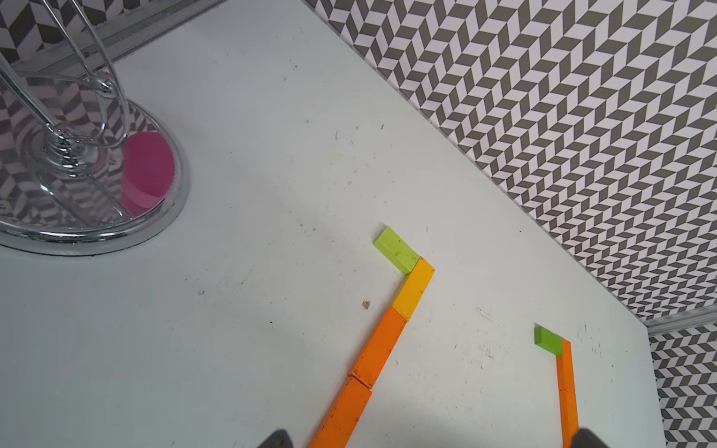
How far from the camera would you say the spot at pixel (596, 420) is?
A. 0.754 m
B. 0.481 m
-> B. 0.481 m
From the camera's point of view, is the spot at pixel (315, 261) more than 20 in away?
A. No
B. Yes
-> A. No
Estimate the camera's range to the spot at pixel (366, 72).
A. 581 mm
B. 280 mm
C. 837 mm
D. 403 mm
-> A. 581 mm
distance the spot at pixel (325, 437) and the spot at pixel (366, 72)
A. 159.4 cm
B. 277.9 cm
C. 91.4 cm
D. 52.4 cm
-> D. 52.4 cm
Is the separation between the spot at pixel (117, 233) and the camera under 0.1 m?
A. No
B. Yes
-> A. No
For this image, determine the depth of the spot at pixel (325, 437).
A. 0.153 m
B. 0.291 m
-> B. 0.291 m
